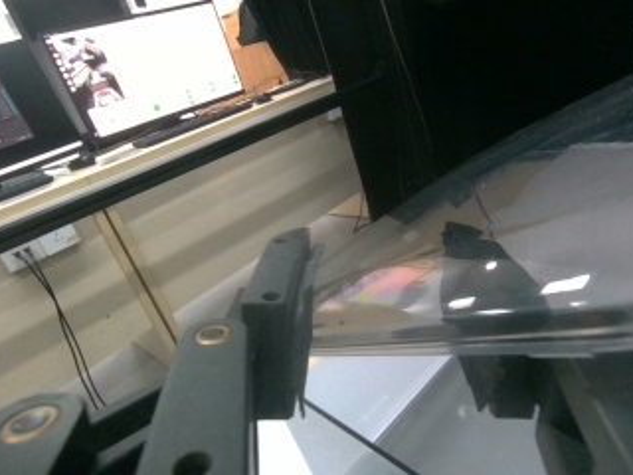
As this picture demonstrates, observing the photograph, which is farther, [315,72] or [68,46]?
[315,72]

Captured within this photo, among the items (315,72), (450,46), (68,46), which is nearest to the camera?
(450,46)

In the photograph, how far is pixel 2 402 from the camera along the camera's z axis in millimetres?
1115

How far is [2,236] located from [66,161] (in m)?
0.751

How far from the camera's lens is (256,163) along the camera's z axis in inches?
59.91

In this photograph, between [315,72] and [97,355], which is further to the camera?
[315,72]

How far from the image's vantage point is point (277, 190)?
5.242 feet

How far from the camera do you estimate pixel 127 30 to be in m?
1.464

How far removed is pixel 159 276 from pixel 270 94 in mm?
859

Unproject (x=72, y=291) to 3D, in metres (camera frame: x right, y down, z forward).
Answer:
(-0.655, 0.146, 1.181)

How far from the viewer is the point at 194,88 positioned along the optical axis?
1625mm

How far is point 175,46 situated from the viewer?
155.7 centimetres

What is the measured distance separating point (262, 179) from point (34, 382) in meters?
0.895

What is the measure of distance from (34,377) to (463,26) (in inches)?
59.03

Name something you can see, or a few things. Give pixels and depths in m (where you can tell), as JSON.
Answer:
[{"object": "wooden shelf", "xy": [115, 179], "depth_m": 0.920}, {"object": "lid", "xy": [610, 228]}]

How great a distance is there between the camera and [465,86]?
1282 millimetres

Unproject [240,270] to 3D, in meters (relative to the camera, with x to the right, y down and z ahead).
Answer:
(-0.270, 0.117, 1.551)

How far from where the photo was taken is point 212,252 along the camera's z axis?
146.5 cm
